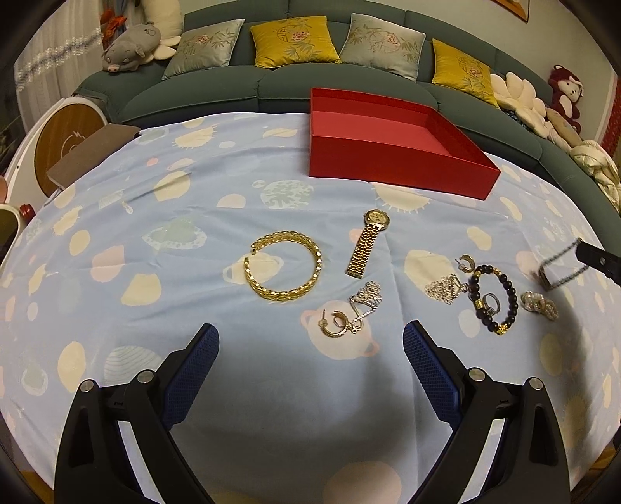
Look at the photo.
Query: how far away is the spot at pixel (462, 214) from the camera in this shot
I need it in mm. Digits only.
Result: 229
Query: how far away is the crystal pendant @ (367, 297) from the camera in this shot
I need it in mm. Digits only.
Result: 166
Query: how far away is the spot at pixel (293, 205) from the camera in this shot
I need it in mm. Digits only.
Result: 220
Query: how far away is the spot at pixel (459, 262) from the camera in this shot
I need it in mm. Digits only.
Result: 189
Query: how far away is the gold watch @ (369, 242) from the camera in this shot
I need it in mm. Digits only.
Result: 196
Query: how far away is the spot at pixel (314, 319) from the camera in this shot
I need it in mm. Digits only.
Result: 154
